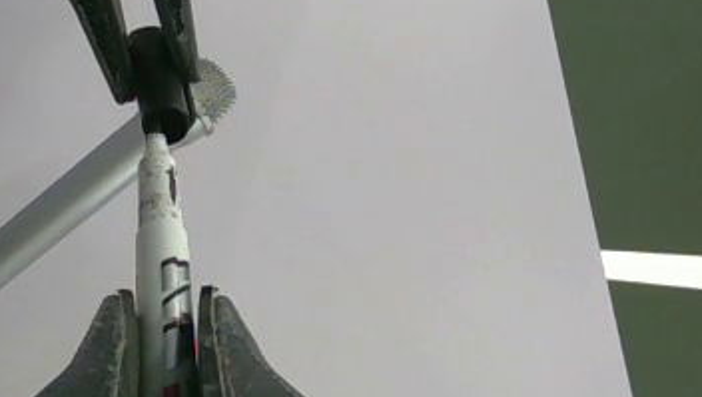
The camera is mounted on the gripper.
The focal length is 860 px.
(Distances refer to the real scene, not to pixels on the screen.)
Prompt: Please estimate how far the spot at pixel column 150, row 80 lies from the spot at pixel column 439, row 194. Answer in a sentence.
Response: Going straight from the spot at pixel column 150, row 80 to the spot at pixel column 439, row 194 covers 67.2 centimeters.

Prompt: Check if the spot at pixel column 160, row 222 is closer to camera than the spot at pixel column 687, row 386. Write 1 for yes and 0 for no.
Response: 1

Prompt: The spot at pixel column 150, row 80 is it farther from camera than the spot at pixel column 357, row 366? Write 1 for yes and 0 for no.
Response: 0

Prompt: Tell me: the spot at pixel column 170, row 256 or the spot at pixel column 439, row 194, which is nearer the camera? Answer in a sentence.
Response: Of the two, the spot at pixel column 170, row 256 and the spot at pixel column 439, row 194, the one nearest the camera is the spot at pixel column 170, row 256.

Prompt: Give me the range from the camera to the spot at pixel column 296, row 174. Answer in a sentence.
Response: Along the camera's viewing axis, the spot at pixel column 296, row 174 is 80.5 centimeters out.

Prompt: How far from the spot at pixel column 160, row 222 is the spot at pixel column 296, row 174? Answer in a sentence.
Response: distance from the spot at pixel column 296, row 174 to the spot at pixel column 160, row 222 is roughly 65.2 centimeters

